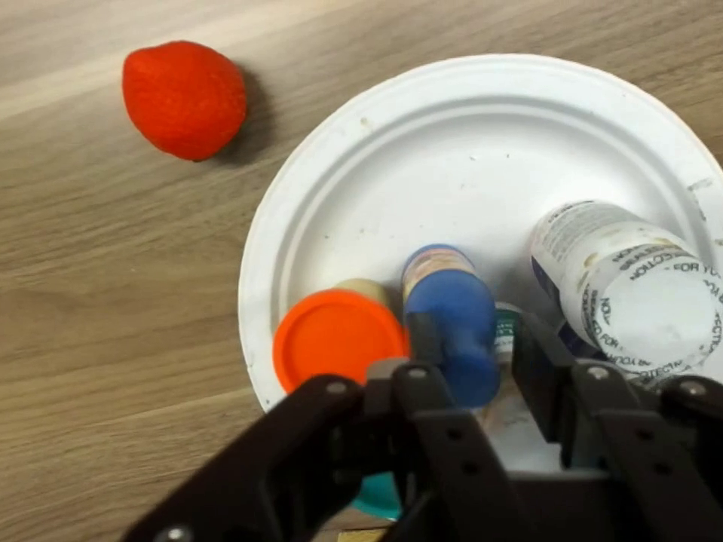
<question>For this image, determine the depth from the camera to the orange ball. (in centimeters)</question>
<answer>19.8 centimetres</answer>
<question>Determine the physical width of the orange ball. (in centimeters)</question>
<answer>4.4 centimetres</answer>
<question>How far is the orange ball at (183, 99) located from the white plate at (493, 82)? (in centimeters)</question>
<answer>11.5 centimetres</answer>
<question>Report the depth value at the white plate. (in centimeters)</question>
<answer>21.0 centimetres</answer>
